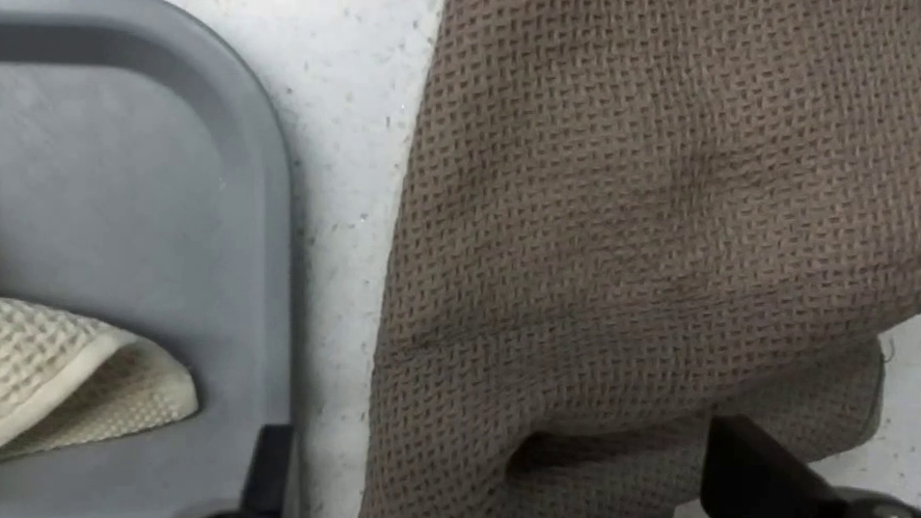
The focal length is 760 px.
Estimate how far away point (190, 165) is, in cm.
24.0
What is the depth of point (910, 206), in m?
0.229
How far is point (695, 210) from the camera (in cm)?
24.5
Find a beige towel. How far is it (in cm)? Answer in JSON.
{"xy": [700, 185], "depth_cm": 24.3}
